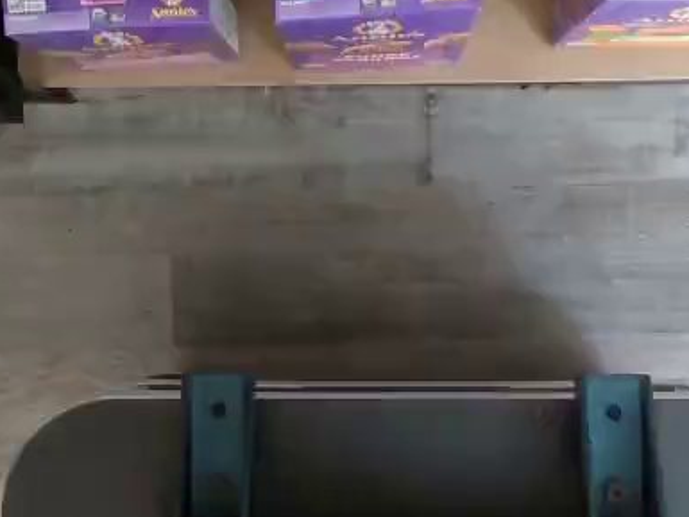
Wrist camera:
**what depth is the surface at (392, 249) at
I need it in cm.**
100.0

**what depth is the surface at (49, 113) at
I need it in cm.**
100.7

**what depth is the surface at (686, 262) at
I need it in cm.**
99.2

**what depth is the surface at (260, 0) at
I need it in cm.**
92.5

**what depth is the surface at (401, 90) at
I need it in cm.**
99.4

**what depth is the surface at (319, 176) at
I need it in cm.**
100.0

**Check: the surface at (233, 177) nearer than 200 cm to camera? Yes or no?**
Yes

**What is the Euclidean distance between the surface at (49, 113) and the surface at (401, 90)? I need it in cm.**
33.0

